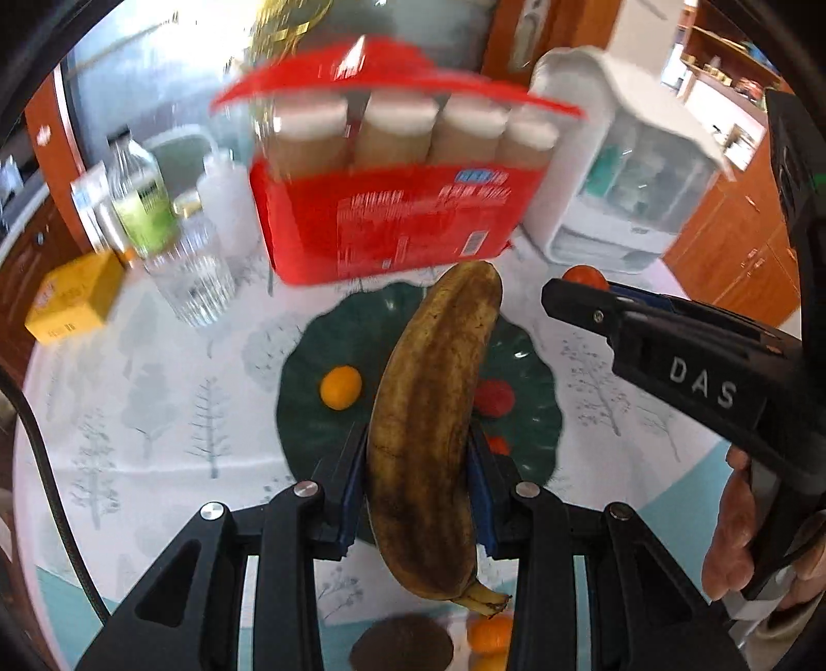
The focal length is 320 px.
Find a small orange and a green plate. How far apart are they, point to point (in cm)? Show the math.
Small orange: pixel (339, 390), depth ~ 23.9 cm
Green plate: pixel (360, 332), depth ~ 28.7 cm
Difference in the image plane ~ 4.8 cm
Depth difference = 28.7 - 23.9 = 4.8 cm
Distance = sqrt(difference in the image plane**2 + depth difference**2) = sqrt(4.8**2 + 4.8**2) = 6.8 cm
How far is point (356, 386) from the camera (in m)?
0.247
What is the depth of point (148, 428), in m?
0.218
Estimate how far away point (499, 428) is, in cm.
26.3
